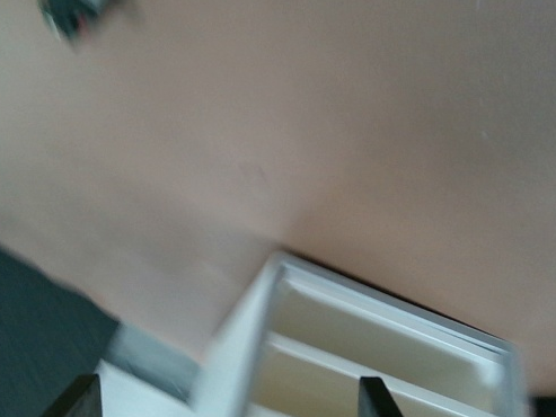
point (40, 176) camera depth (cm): 46.4
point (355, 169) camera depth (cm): 33.8
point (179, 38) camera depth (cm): 28.9
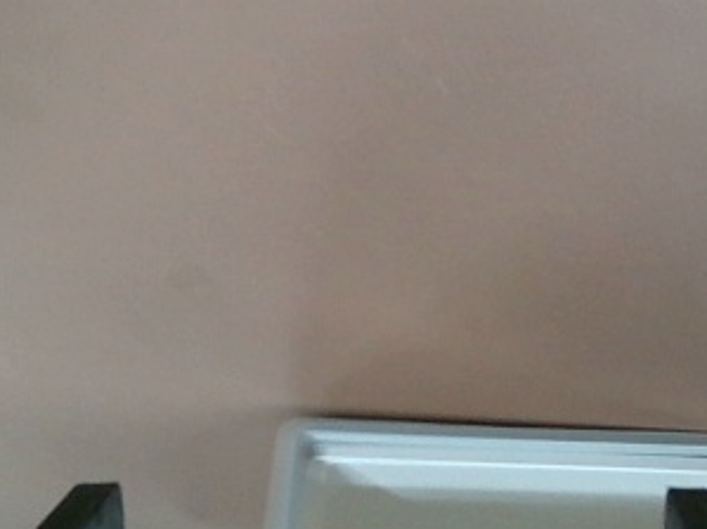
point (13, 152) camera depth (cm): 47.3
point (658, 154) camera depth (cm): 44.8
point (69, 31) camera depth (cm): 43.6
